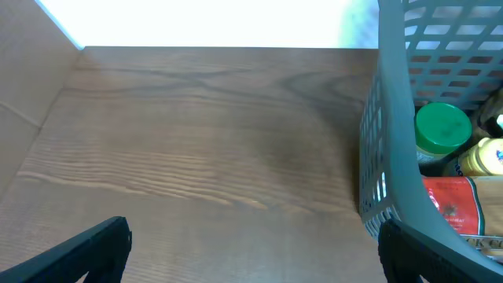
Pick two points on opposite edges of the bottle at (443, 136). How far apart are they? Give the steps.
Actual size ≈ 7.2 cm
Endpoints: (441, 103), (445, 156)
Apparent size = sqrt((445 - 441)^2 + (156 - 103)^2) = 53 px
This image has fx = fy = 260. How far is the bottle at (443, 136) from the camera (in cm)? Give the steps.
Depth = focal length * actual size / apparent size = 260 * 7.2 / 53 = 35.3 cm
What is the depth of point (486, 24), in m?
0.28
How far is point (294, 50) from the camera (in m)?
0.56
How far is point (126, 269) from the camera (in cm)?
41.0
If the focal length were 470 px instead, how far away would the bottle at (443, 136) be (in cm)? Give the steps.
Depth = focal length * actual size / apparent size = 470 * 7.2 / 53 = 63.8 cm
